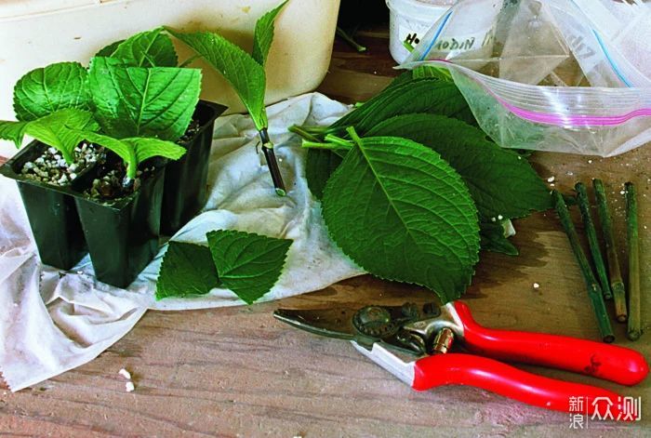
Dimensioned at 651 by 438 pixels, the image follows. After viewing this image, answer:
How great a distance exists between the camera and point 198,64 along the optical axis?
61 cm

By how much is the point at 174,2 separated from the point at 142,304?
0.77 ft

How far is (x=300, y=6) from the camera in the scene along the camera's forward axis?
1.99 feet

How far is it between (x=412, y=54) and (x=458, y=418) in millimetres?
353

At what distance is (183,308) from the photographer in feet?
1.65

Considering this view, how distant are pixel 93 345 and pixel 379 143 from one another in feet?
0.83

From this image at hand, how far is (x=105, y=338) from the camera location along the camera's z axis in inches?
18.8

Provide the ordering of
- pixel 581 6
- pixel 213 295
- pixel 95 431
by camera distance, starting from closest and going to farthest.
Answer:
pixel 95 431 < pixel 213 295 < pixel 581 6

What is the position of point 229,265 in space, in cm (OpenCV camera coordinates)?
(-7, 3, 51)

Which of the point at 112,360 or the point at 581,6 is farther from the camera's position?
the point at 581,6

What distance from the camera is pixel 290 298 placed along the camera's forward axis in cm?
52

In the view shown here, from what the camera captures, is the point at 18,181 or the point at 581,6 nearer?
the point at 18,181

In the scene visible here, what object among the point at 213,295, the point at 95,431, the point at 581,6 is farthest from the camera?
the point at 581,6

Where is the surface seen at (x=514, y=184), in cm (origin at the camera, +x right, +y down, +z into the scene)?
(15, -3, 55)

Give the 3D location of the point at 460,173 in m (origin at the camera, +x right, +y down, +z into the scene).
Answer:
(0.11, -0.04, 0.55)

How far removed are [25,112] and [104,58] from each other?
0.23 feet

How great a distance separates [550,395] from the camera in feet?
1.41

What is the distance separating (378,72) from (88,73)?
0.35 metres

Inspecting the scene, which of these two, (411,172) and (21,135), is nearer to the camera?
(21,135)

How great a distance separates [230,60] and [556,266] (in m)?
0.30

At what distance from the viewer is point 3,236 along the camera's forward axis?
0.54 meters

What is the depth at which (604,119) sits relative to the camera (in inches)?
22.7

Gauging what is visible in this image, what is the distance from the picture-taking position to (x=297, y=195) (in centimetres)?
59
